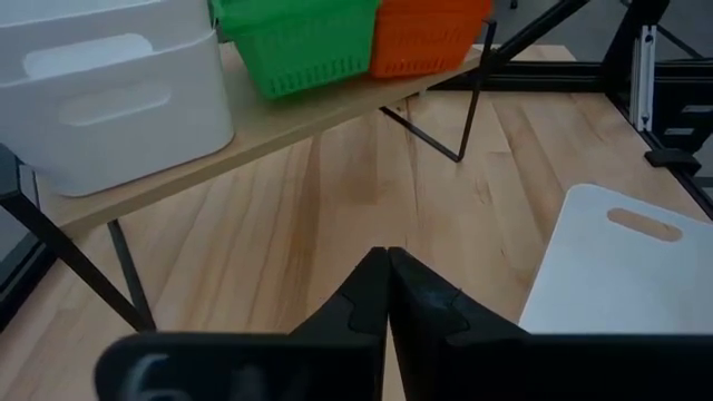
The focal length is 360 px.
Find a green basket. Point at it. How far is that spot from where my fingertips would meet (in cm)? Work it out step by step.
Where the fingertips would meet: pixel (392, 266), depth ≈ 11.0 cm
Green basket: pixel (301, 38), depth ≈ 24.6 cm
Forward = object depth − fingertip depth = 24.6 − 11.0 = 13.6 cm
Right of the fingertips ≈ -5.0 cm
Down from the fingertips ≈ -13.2 cm
Total distance = √(forward² + right² + down²) = √(13.6² + (-5.0)² + (-13.2)²) = 19.6 cm
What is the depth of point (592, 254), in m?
0.35
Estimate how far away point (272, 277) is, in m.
0.36
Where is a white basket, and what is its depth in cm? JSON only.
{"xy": [103, 124], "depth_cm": 20.5}
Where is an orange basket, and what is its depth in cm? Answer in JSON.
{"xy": [427, 32], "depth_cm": 30.9}
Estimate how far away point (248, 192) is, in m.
0.44
